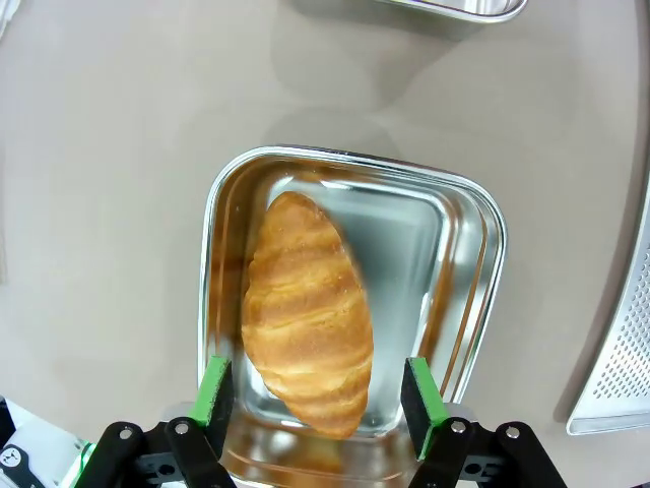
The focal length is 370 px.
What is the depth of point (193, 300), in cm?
22.0
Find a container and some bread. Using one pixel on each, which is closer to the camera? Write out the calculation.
Container: at (425, 231), depth ≈ 19.5 cm
Bread: at (306, 314), depth ≈ 17.2 cm
Comparison: 17.2 < 19.5
Answer: bread
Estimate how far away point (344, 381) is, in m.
0.180
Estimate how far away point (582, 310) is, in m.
0.206
